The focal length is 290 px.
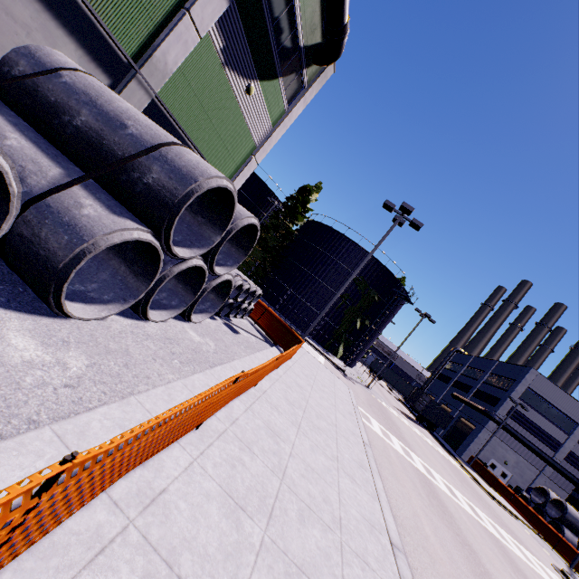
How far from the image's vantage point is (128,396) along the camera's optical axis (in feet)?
13.2

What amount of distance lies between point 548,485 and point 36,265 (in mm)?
54370

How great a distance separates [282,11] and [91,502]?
1711 centimetres

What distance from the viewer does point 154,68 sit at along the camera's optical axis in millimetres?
9484

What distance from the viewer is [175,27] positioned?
9.20 meters

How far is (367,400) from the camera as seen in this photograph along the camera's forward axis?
23.6 metres

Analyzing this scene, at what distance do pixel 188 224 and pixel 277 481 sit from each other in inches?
228

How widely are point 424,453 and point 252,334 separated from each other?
16.0 metres

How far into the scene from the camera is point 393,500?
331 inches

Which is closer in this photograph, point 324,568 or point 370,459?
point 324,568

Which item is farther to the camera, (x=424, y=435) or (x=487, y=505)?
(x=424, y=435)

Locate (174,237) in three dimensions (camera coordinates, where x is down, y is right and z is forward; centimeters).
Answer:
(-122, -271, 680)

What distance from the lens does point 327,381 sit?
16.4 metres

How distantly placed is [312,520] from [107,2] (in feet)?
41.9

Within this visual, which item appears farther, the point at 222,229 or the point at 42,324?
the point at 222,229

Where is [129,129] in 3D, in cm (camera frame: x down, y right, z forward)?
(-313, -313, 567)

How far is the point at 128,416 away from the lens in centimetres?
371

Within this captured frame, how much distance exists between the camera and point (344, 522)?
510cm

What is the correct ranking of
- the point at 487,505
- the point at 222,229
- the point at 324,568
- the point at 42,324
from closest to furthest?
1. the point at 324,568
2. the point at 42,324
3. the point at 222,229
4. the point at 487,505

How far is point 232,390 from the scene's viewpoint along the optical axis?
4.63 meters

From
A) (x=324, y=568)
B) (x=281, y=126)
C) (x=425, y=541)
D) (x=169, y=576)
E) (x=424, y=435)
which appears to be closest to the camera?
(x=169, y=576)

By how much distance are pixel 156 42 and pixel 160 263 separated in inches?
322

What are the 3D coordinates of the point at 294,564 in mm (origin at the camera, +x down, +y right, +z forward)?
(3353, 61, 3535)
